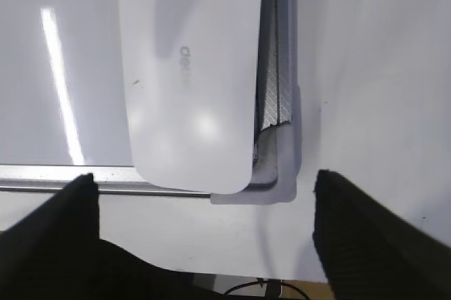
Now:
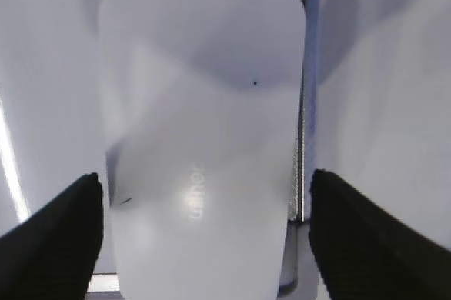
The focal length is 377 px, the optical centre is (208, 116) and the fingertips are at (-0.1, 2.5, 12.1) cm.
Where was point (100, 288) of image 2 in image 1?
[127, 178]
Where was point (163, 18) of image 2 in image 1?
out of view
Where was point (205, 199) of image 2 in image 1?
[190, 79]
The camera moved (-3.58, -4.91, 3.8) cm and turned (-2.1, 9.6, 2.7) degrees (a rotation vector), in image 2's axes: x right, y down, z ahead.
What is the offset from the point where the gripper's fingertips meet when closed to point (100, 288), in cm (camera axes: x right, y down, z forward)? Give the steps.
In image 1: (127, 178)
Lens distortion: small
Corrected for the turn = (127, 178) rotated by (2.1, -9.6, -2.7) degrees = (61, 172)
Shift in y = 172 - 288 = -116 px
Pixels from centre = 172 - 116 = 56 px
Depth = (focal length * move down - pixels from centre * move ahead) / shift = (377 * (-4.91) - 56 * 3.8) / (-116) = (-1851.07 - 212.8) / (-116) = -2063.87 / (-116) = 17.8 cm
Right of the camera = (x - centre x) * depth / focal length = (100 - 208) * 17.8 / 377 = -5.1 cm
Down from the camera = (y - centre y) * depth / focal length = (288 - 116) * 17.8 / 377 = 8.1 cm
From the fingertips = (right, down, depth) - fingertips = (-5.1, 8.1, 17.8) - (-0.1, 2.5, 12.1) = (-5.0, 5.6, 5.7) cm
Between the fingers? no
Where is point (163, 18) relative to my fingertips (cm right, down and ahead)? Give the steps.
In image 1: out of view, so can't triangulate
Depth ≈ 11.0 cm
Right of the camera = (x - centre x) * depth / focal length = (163 - 208) * 11.0 / 377 = -1.3 cm
Down from the camera = (y - centre y) * depth / focal length = (18 - 116) * 11.0 / 377 = -2.9 cm
From the fingertips = (right, down, depth) - fingertips = (-1.3, -2.9, 11.0) - (-0.1, 2.5, 12.1) = (-1.2, -5.4, -1.1) cm
Between the fingers? no
